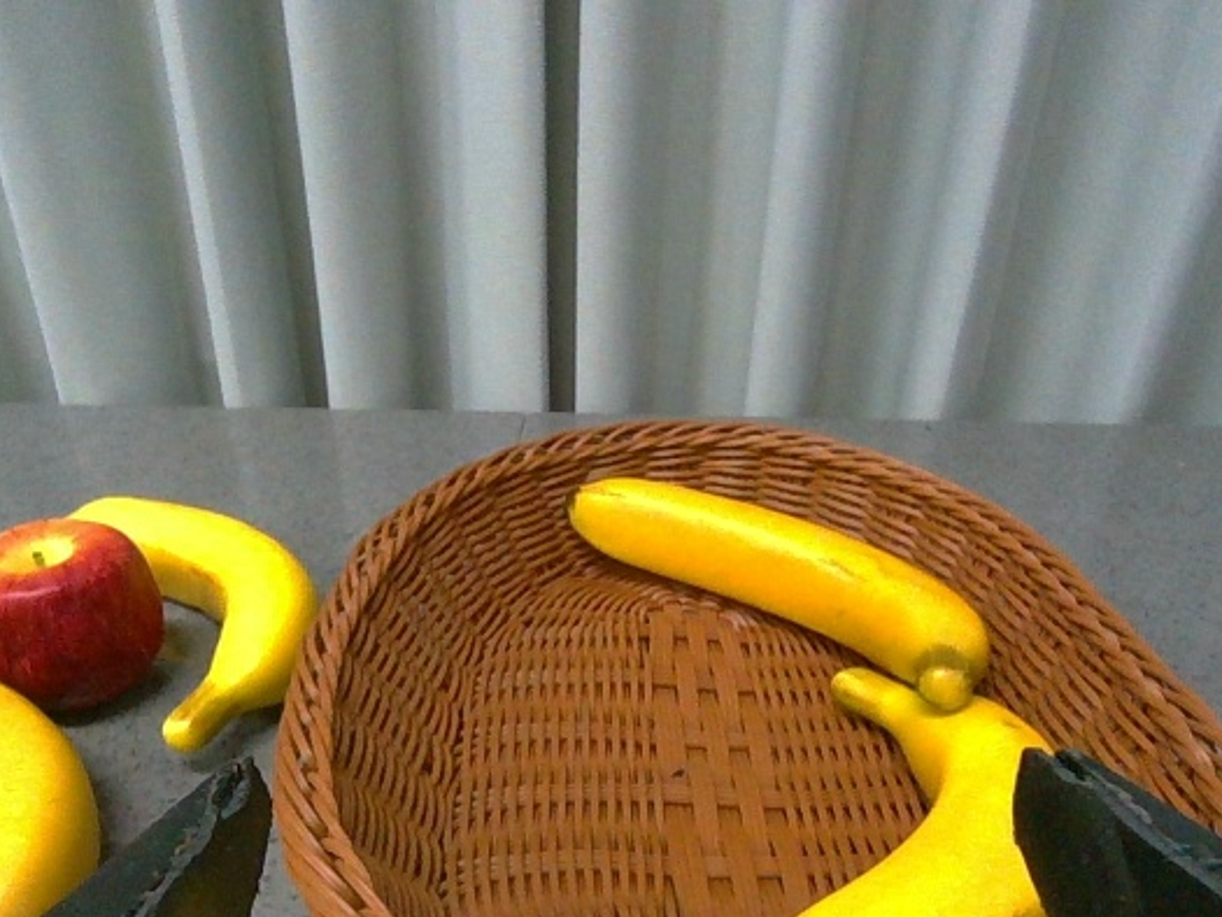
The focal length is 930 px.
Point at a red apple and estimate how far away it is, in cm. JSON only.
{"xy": [59, 594], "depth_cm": 33.5}
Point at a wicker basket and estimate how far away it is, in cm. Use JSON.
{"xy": [571, 773], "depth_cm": 31.7}
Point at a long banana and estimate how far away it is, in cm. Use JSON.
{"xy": [215, 564], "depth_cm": 39.2}
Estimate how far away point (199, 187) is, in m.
0.598
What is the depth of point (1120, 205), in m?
0.585
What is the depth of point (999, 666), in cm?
32.9
